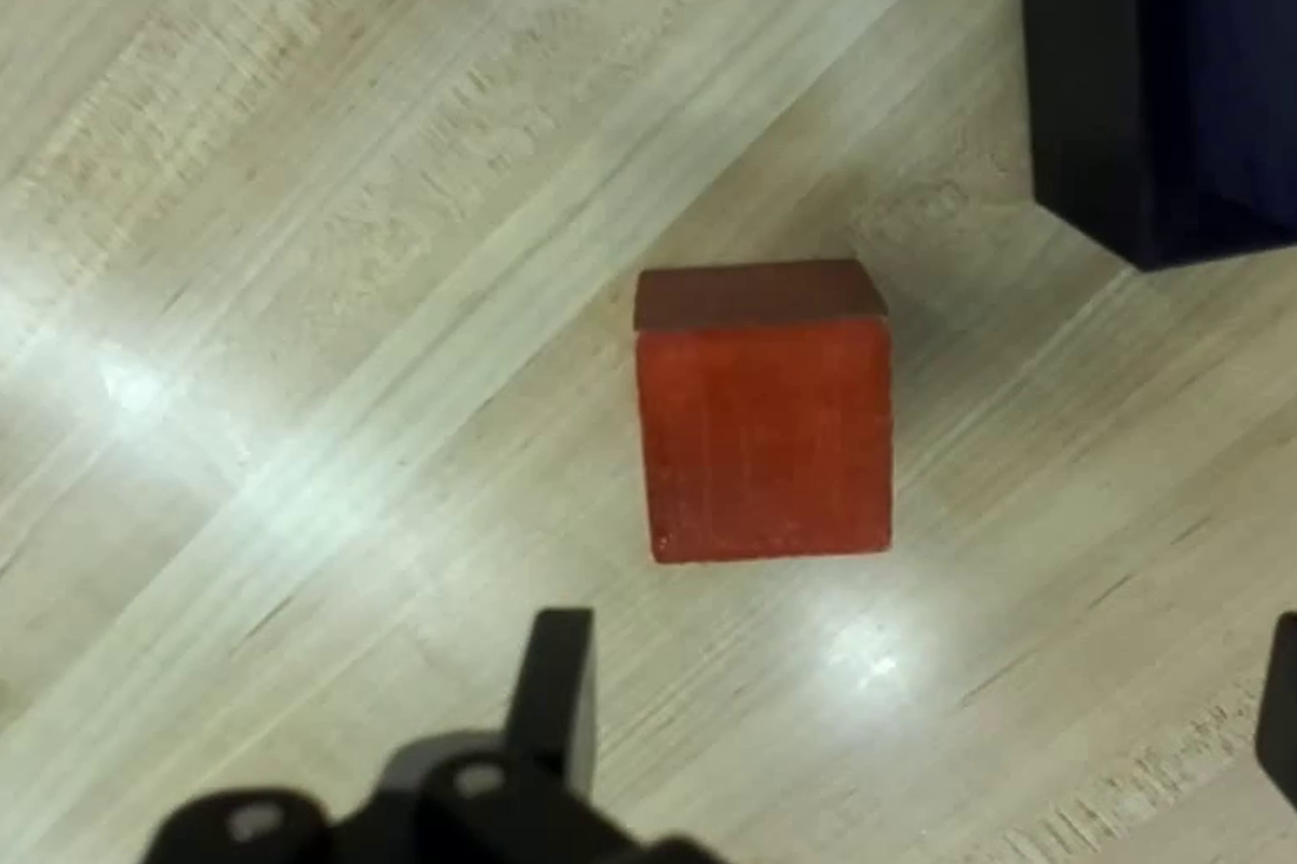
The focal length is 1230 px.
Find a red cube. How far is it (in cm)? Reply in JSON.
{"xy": [768, 440], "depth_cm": 24.0}
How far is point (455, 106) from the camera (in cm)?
26.4
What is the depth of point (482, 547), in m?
0.308
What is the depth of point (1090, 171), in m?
0.227
